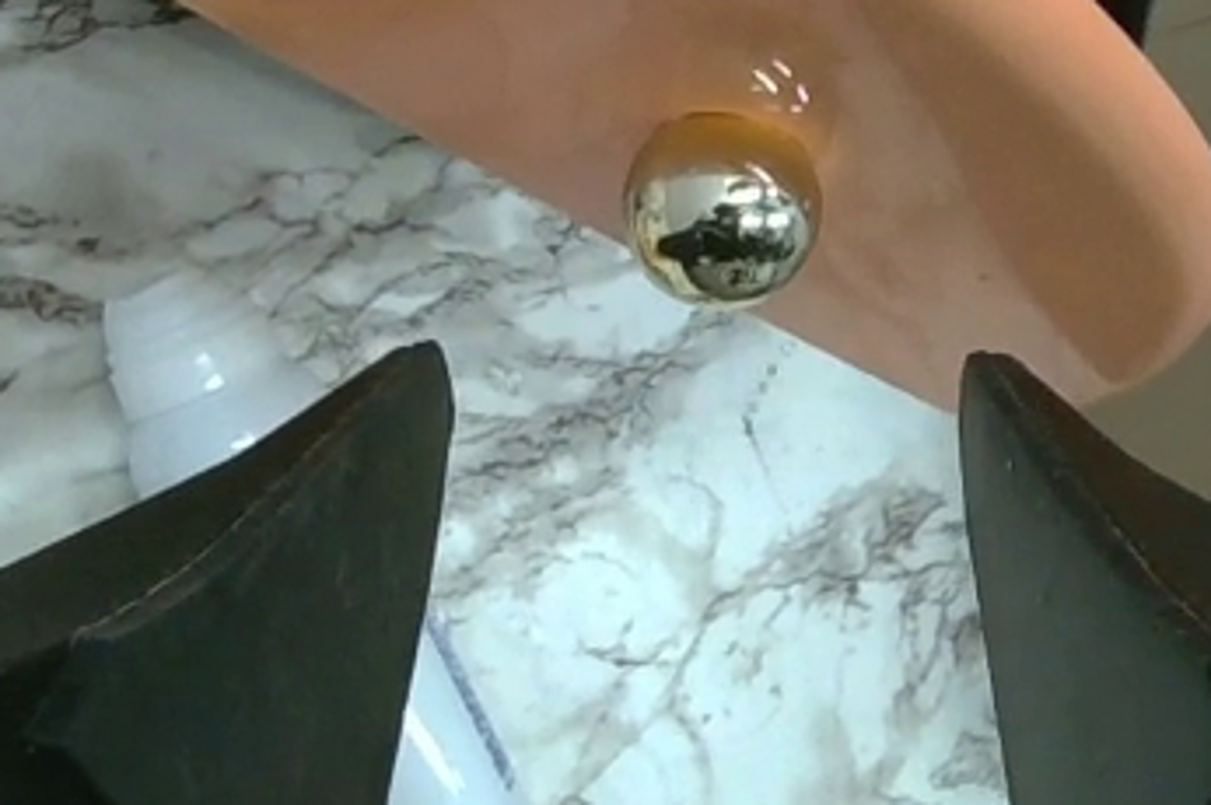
To place a cup beside the little knob at pixel (722, 211) on the side away from the white tube at pixel (211, 369), should it go left or right of the little knob at pixel (722, 211) in the image? -> Right
If both were the same real size, which would look bigger in the photo: the white tube at pixel (211, 369) or the little knob at pixel (722, 211)? -> The little knob
If the photo were rotated a quarter turn clockwise, would the white tube at pixel (211, 369) end up nearer the bottom or top? -> Top
Scanning the photo bottom row first and moving up, which gets encountered later, the white tube at pixel (211, 369) or the little knob at pixel (722, 211)? -> The little knob
Using a heat-style depth colormap where near is light and far is dark, would the white tube at pixel (211, 369) or the little knob at pixel (722, 211) be the lighter patch? Answer the white tube at pixel (211, 369) or the little knob at pixel (722, 211). -> The little knob
